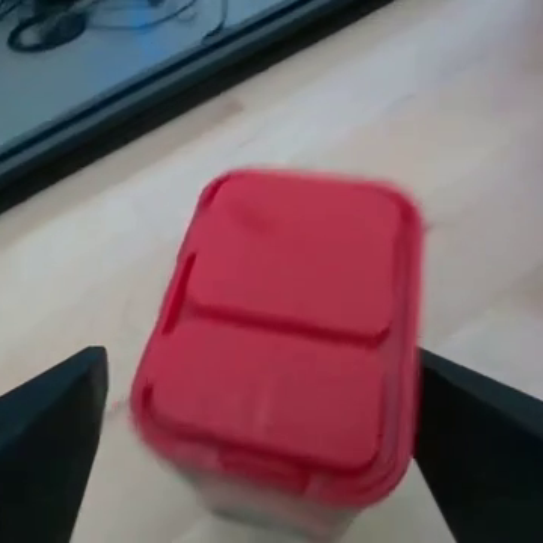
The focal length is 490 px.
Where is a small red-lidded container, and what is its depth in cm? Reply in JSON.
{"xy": [279, 326], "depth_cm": 8.9}
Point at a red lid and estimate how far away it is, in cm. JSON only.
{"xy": [400, 347], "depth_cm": 8.5}
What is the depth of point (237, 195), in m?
0.105
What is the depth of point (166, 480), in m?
0.153
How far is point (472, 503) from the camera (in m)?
0.079
